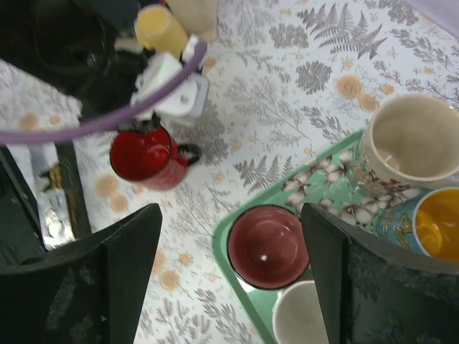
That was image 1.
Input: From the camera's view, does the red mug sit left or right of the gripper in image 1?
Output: left
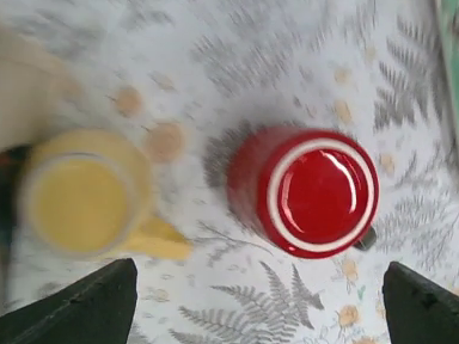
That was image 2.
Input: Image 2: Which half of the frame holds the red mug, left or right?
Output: right
